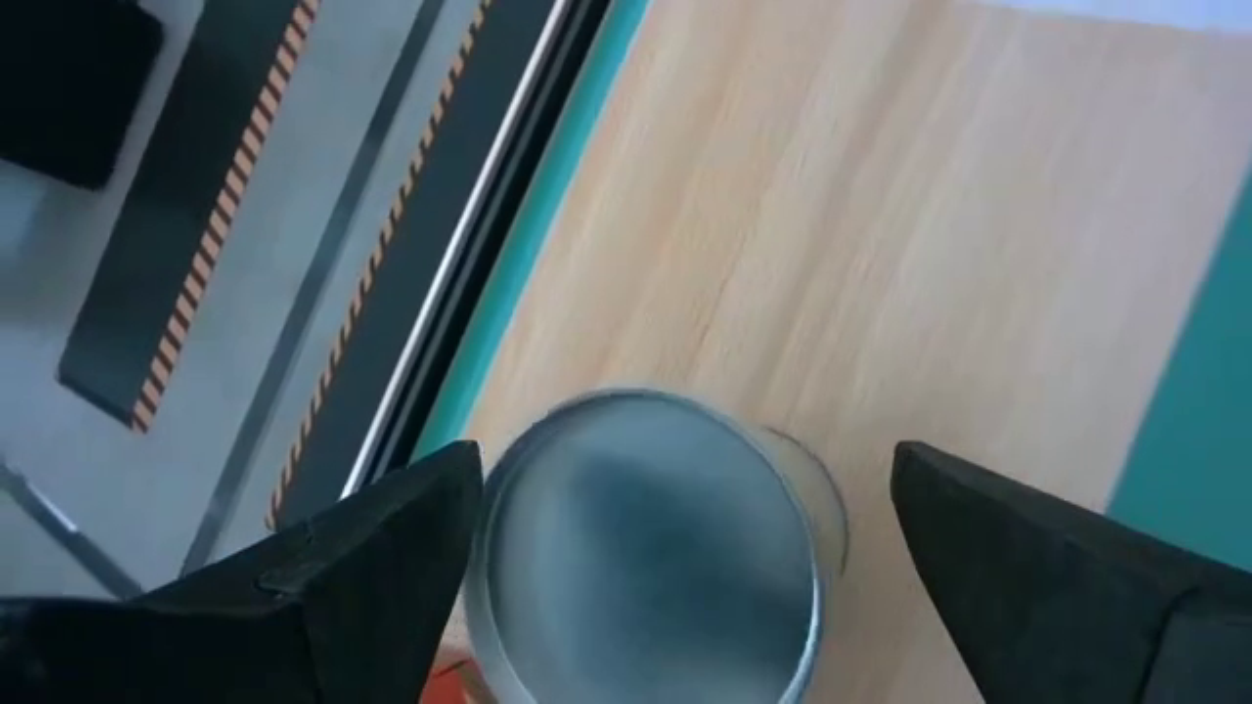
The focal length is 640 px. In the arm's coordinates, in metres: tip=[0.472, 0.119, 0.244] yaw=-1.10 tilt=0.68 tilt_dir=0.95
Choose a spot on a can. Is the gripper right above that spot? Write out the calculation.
Can: at (650, 546)
Spot straight below the gripper: (696, 469)
Offset right in the image ≈ -0.010 m
Offset up in the image ≈ -0.013 m
Image right, in the arm's axes = (cos(yaw), sin(yaw)) = (cos(-1.10), sin(-1.10)) = (0.454, -0.891)
Image up, in the arm's axes = (-sin(yaw), cos(yaw)) = (0.891, 0.454)
Move = offset right × image right + offset up × image up = -0.010 × (0.454, -0.891) + (-0.013) × (0.891, 0.454) = (-0.016, 0.003) m
Goal = tip + move = (0.472, 0.119) + (-0.016, 0.003) = (0.456, 0.122) m
Distance to move = √((-0.016)² + 0.003²) = 0.016 m
Lined up (within 0.02 m)? 0.016 < 0.02, so yes
